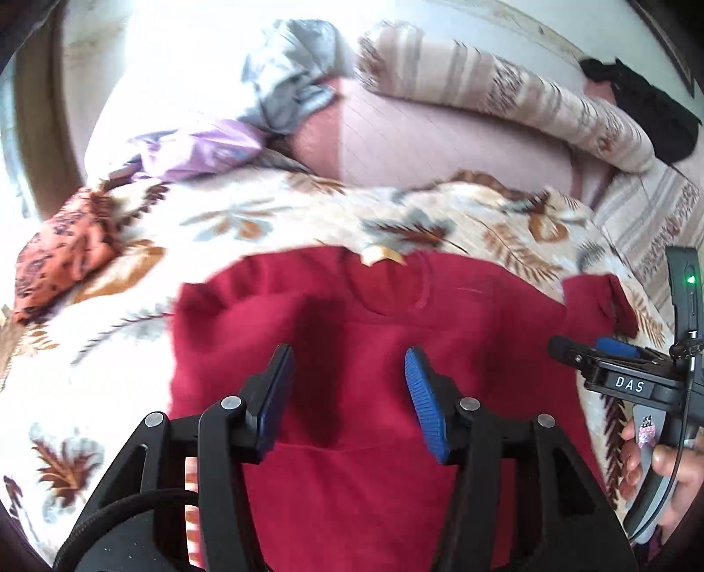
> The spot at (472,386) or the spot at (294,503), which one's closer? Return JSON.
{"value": "spot at (294,503)"}
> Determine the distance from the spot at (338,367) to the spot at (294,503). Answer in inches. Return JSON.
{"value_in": 4.5}
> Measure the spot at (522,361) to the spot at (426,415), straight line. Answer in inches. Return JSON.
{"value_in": 8.4}
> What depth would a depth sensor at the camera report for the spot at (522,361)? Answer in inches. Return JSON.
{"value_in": 9.1}
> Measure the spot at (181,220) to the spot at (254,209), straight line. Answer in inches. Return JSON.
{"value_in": 4.7}
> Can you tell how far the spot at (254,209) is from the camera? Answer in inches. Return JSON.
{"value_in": 15.1}
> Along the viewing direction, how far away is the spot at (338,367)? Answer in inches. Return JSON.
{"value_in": 8.5}
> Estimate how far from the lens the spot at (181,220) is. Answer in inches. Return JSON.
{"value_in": 13.9}
